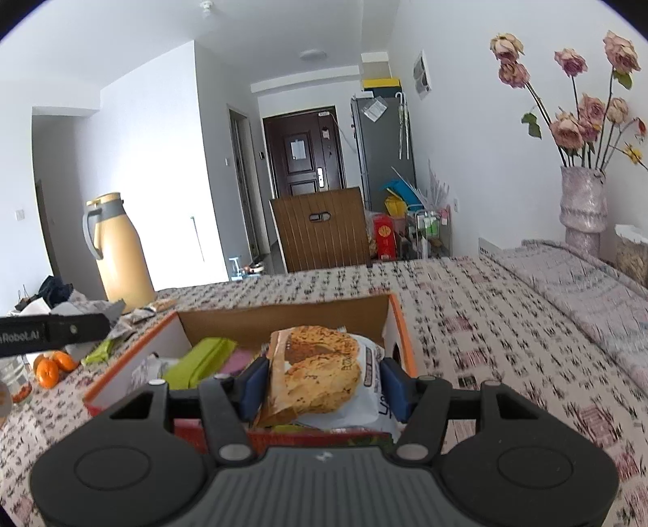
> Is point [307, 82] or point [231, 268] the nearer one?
Point [231, 268].
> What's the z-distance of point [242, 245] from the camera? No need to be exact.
11 ft.
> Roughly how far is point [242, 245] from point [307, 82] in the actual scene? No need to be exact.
9 ft.
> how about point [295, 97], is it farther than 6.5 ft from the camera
Yes.
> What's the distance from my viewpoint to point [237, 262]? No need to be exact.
10 ft.
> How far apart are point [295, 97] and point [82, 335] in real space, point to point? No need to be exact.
16 ft.
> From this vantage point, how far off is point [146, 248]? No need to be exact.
9 ft.
